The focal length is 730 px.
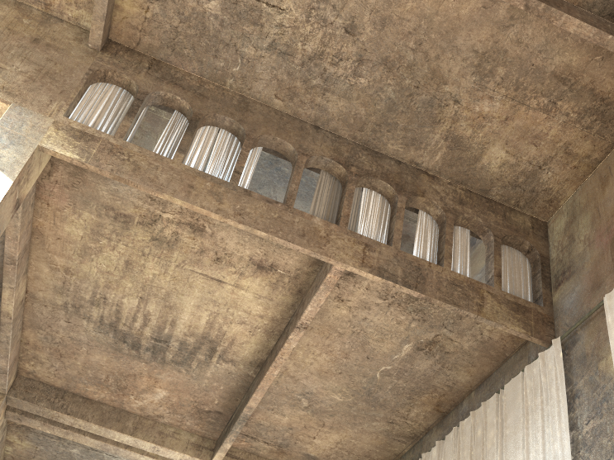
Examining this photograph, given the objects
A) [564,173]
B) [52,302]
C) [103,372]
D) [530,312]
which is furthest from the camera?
[103,372]

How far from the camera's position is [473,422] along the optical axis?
12036 mm

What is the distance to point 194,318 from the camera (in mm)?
12858

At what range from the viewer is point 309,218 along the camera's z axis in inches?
425

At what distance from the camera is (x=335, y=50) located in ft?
37.2

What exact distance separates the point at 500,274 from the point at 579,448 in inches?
123

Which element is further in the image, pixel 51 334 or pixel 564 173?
pixel 51 334

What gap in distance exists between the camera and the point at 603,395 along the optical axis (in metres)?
9.28

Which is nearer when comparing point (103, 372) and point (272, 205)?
point (272, 205)

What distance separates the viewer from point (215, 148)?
11.6 m

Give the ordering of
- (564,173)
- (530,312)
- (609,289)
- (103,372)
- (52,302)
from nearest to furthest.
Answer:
(609,289) → (530,312) → (564,173) → (52,302) → (103,372)

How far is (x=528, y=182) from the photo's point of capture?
12.4m

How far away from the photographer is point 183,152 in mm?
10752

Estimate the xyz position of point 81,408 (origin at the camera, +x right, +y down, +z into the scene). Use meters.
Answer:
(-4.85, 3.83, 15.25)

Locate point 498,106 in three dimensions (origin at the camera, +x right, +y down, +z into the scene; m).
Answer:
(2.96, -1.90, 11.50)

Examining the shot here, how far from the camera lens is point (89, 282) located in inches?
498

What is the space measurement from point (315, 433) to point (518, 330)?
575cm

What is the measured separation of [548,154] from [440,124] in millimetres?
1806

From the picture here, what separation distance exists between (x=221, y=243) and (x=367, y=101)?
3241mm

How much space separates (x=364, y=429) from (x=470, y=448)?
3139 mm

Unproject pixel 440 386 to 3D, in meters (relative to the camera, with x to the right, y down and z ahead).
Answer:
(2.44, 2.84, 13.03)

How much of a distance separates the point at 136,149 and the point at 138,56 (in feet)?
6.96

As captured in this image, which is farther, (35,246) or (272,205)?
(35,246)
